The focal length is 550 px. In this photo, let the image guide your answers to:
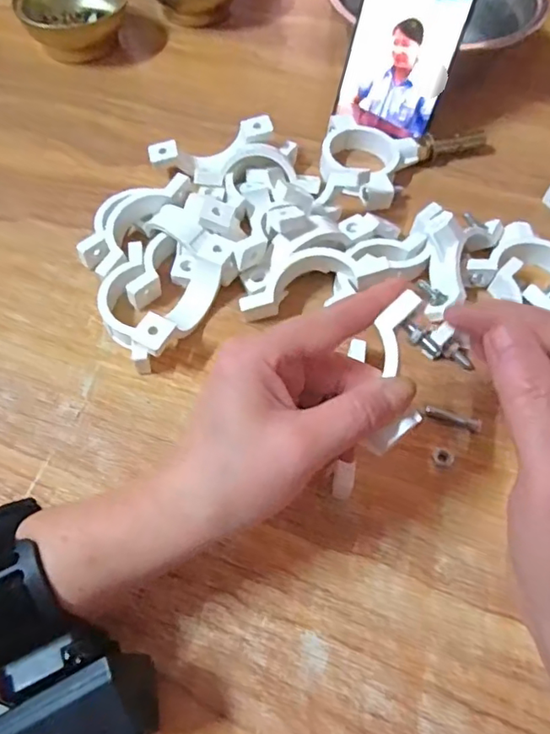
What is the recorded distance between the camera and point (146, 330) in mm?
302

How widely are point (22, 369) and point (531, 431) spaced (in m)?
0.270

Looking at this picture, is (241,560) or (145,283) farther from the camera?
(145,283)

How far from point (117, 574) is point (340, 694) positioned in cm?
11.6

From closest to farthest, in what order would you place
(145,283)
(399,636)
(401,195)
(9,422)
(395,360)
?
1. (395,360)
2. (399,636)
3. (9,422)
4. (145,283)
5. (401,195)

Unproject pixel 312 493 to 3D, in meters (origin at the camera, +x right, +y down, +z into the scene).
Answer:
(0.019, 0.066, 0.289)

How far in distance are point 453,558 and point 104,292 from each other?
0.791ft

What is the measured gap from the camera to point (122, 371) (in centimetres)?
31.9

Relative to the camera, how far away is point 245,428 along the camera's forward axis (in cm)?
20.4

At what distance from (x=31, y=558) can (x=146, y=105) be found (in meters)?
0.386

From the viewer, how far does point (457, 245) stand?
344mm

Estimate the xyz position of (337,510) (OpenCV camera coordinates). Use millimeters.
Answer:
(31, 73, 285)

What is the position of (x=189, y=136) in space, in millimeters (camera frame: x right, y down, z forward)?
(-70, -185, 433)

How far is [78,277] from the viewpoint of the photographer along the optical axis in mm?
353

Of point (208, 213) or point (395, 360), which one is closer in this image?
point (395, 360)

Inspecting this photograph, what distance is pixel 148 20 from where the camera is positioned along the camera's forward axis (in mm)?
498

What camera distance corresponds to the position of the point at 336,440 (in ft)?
0.663

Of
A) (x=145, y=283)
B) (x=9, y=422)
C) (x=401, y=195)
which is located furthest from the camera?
(x=401, y=195)

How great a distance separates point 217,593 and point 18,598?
3.79 inches

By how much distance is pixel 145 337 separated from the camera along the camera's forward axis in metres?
0.302

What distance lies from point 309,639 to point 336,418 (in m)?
0.116

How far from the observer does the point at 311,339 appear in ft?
0.727

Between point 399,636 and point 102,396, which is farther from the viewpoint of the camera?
point 102,396
